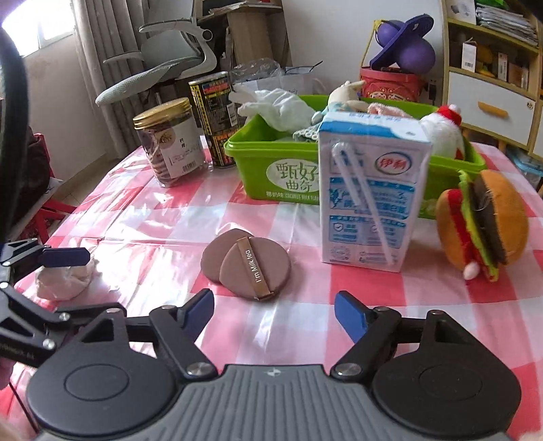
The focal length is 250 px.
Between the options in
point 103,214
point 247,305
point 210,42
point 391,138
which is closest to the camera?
point 391,138

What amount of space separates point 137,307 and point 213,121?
23.8 centimetres

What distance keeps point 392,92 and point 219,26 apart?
2.802 ft

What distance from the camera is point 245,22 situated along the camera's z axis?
918 millimetres

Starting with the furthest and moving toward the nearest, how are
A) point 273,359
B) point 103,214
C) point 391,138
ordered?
point 103,214, point 273,359, point 391,138

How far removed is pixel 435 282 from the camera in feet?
0.522

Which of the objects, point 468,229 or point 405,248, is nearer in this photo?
point 468,229

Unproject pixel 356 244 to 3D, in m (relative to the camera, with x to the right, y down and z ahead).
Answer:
(0.057, 0.006, 0.168)

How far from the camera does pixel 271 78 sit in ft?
2.989

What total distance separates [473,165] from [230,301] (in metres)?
0.222

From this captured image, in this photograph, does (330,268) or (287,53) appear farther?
(287,53)

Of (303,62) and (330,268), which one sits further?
(303,62)

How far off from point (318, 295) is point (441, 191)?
0.140 m

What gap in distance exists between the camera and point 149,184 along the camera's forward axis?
1.141ft

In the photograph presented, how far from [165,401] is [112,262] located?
0.242 m

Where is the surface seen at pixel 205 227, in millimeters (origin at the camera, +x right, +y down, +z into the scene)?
(-68, -8, 247)

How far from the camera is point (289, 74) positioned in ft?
3.078

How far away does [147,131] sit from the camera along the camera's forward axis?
276 mm

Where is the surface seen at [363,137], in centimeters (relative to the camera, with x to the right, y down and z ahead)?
(4.6, -5.1, 11.8)

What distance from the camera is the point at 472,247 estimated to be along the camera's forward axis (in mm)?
126

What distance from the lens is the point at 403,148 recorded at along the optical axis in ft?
0.372

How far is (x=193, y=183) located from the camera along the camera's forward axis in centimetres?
32.1

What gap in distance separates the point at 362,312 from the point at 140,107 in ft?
5.529
